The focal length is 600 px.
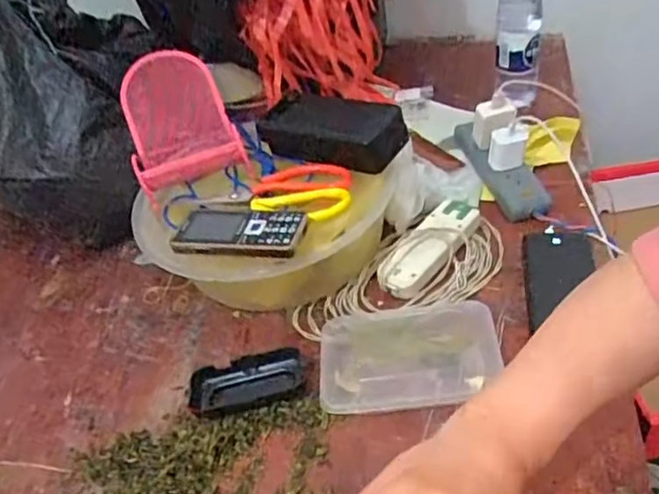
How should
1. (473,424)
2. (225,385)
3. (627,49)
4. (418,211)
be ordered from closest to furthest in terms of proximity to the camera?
(473,424) → (225,385) → (418,211) → (627,49)

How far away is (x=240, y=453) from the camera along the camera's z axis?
20.98 inches

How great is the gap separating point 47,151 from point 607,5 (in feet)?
2.49

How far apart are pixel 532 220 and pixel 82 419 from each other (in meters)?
0.52

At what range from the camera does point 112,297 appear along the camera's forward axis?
730mm

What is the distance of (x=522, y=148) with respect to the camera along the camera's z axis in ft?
2.31

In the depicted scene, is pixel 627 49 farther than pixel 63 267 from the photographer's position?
Yes

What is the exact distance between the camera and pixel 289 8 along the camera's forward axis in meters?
0.79

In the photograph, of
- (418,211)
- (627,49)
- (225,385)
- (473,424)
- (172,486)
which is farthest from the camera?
(627,49)

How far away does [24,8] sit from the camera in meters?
0.76

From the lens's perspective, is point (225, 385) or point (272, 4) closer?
point (225, 385)

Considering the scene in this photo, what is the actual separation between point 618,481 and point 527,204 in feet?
1.12

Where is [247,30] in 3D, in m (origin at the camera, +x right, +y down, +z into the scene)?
(-0.095, -0.262, 0.800)

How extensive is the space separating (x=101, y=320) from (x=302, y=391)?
0.27 metres

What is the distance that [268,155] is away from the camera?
2.354 ft

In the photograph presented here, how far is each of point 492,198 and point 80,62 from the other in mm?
494

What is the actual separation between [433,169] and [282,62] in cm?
25.2

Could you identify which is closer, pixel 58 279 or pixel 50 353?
pixel 50 353

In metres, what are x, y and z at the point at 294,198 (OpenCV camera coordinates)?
(-0.032, -0.047, 0.633)

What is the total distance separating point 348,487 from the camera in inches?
19.24

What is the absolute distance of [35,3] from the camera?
2.473 feet

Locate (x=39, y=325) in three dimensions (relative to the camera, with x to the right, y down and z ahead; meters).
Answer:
(-0.316, 0.091, 0.712)

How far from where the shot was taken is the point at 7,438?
0.60 meters
